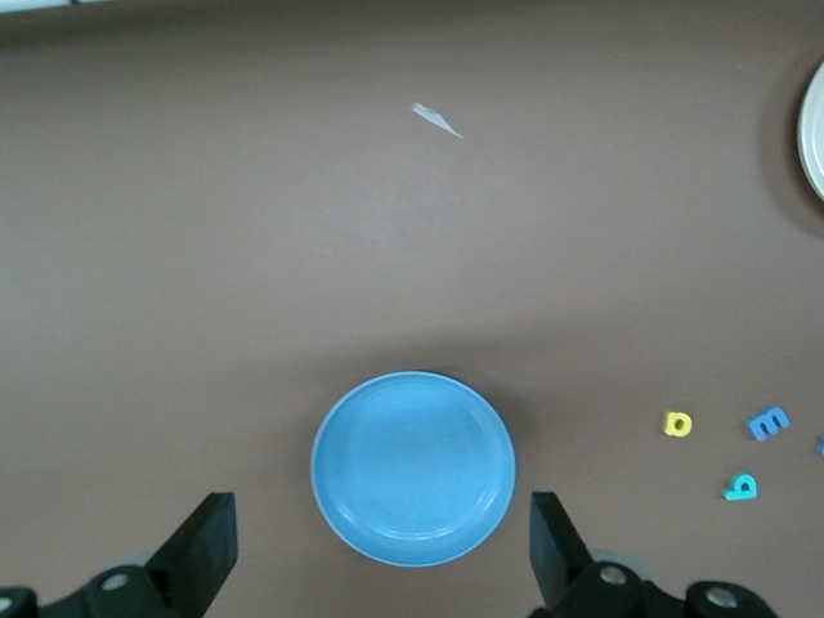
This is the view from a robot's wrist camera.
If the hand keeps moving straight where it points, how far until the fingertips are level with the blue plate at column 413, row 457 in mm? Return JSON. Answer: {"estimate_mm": 328}
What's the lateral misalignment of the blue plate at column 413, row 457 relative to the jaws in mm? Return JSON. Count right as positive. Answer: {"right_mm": 8}
